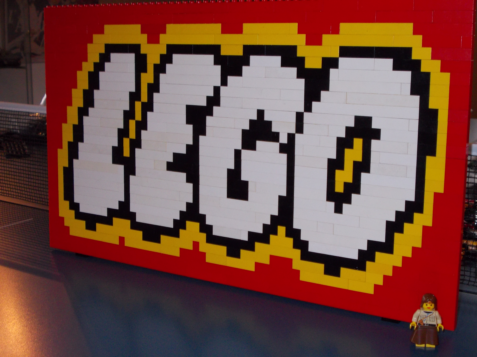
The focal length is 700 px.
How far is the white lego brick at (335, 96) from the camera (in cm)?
60.3
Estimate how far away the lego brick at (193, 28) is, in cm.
67.0
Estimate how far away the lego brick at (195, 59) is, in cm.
67.5
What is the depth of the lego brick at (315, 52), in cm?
61.0
